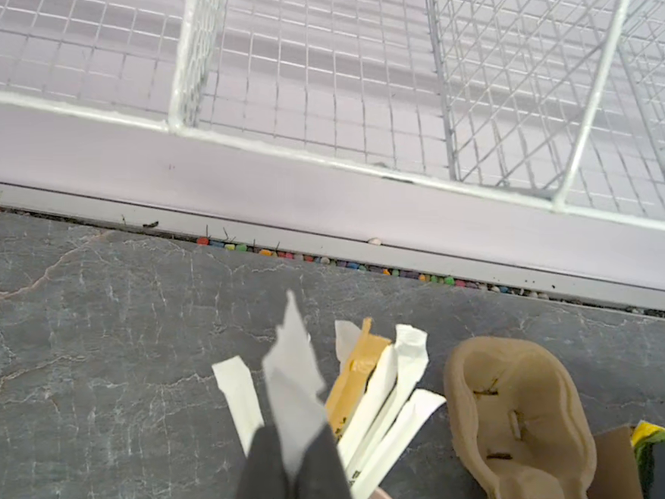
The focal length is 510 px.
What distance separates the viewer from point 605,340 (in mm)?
534

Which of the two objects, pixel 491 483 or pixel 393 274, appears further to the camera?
pixel 393 274

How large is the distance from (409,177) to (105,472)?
0.323 meters

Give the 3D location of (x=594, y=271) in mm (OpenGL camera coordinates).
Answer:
(272, -16, -579)

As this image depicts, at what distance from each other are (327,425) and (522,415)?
0.399m

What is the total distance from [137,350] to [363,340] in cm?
24.6

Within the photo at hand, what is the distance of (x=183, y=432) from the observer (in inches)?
15.31

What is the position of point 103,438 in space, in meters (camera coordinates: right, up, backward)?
(-0.164, -0.123, -0.371)

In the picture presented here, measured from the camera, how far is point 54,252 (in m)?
0.413

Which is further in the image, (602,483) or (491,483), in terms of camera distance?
(602,483)

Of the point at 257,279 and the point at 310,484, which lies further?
the point at 257,279

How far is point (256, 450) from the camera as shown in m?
0.089

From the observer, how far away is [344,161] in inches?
5.69

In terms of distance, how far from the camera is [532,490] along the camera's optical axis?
39.1 centimetres

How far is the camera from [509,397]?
0.459 m

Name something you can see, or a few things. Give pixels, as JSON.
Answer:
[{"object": "white wrapped straw", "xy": [292, 387]}]

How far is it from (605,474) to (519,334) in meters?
0.114

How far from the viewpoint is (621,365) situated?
0.527 meters
